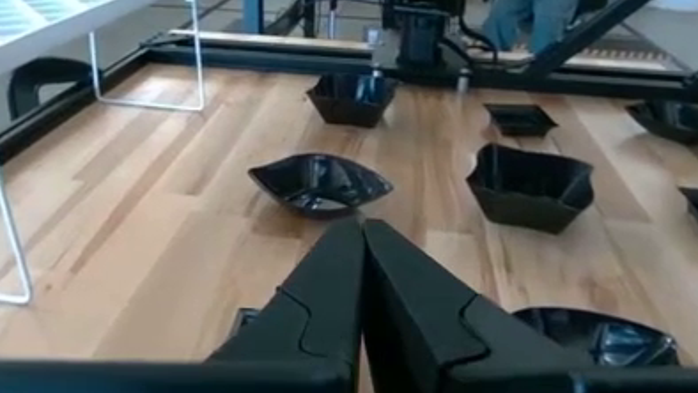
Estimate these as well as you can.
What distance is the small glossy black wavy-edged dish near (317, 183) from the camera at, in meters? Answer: Depth: 0.467 m.
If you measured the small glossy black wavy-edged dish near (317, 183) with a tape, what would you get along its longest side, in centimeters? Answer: It's 10.5 cm long.
